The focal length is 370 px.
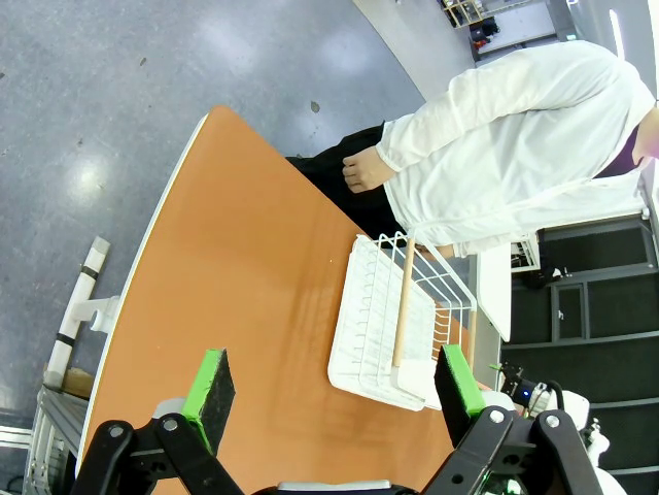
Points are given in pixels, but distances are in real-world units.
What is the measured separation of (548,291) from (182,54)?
3.830m

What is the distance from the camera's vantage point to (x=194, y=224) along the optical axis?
0.470m

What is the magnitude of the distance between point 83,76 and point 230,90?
0.651m

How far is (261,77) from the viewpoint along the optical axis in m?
1.615

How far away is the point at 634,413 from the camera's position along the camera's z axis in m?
2.374

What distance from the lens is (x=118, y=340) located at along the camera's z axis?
14.45 inches

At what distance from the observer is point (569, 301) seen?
3.276 metres

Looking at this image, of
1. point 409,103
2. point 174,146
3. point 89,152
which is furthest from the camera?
point 409,103

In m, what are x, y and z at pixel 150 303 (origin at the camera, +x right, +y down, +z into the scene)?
(-0.212, 0.060, 0.407)

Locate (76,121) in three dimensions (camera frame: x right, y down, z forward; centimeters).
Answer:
(-79.0, -41.2, 92.9)

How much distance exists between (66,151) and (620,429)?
4257mm

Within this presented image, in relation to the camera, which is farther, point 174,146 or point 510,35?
point 510,35

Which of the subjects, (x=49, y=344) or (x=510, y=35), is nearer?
(x=49, y=344)

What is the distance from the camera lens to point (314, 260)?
659mm

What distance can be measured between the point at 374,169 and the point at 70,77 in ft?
3.329

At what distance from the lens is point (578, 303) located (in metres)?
3.206

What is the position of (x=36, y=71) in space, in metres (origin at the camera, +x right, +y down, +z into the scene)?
(-0.914, -0.566, 0.803)

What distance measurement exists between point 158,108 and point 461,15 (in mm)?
4790

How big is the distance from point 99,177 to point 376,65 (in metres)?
2.292

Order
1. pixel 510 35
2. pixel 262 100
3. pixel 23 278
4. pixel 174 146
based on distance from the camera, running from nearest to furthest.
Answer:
1. pixel 23 278
2. pixel 174 146
3. pixel 262 100
4. pixel 510 35

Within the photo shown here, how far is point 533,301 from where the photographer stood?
3.522m

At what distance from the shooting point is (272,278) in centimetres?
57.3

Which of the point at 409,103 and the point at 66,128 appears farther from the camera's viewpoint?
the point at 409,103
